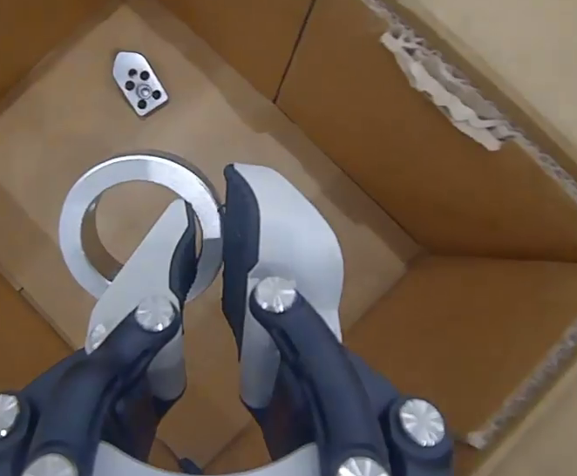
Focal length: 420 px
<question>Is the spot at pixel (356, 212) nearer to the point the photo was taken from than the spot at pixel (481, 459)? (Y/N)</question>
<answer>N</answer>
<question>In this picture, how far from the camera is the small metal bracket near (139, 83) in millimetres?</question>
<answer>265 millimeters</answer>
<question>Depth estimate for the spot at pixel (247, 251), please. Report lengths in millimetres.</question>
<answer>106 millimeters</answer>
<question>Which has the lower depth value, the spot at pixel (415, 147) or the spot at pixel (322, 145)?</question>
<answer>the spot at pixel (415, 147)</answer>
